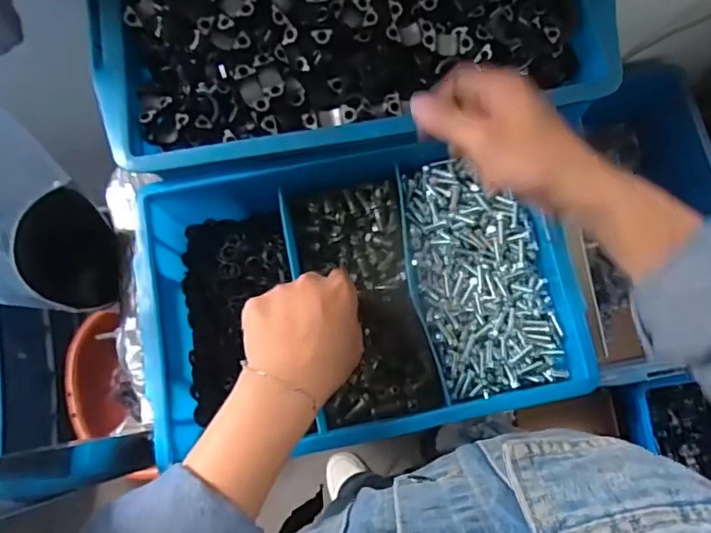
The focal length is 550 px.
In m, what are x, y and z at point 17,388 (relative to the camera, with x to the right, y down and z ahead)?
(-0.698, 0.254, 1.204)

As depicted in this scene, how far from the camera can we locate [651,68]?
114.0 cm

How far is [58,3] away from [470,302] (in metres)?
0.68

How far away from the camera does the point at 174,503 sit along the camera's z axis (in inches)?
12.34

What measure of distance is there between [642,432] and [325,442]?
87.9 centimetres

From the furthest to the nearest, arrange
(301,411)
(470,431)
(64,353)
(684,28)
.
(64,353), (684,28), (470,431), (301,411)

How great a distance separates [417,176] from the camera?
0.50 meters

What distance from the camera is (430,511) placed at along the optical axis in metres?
0.26

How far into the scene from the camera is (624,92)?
3.981 ft

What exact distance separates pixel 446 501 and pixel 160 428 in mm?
243

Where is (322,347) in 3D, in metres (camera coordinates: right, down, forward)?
(-0.021, 0.055, 0.372)

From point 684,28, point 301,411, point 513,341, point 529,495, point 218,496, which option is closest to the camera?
point 529,495

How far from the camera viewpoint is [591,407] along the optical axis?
107.9 cm

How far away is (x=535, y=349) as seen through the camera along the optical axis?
1.438 feet

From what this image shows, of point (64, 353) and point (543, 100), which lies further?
point (64, 353)

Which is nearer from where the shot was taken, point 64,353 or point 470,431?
point 470,431

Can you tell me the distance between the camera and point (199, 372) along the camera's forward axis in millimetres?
493

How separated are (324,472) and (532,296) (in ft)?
3.27

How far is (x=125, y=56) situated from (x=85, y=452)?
32.9 centimetres

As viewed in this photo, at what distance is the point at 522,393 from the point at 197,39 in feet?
1.33

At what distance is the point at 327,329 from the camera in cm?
37.9

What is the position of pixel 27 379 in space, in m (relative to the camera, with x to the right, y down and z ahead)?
(-0.704, 0.245, 1.249)
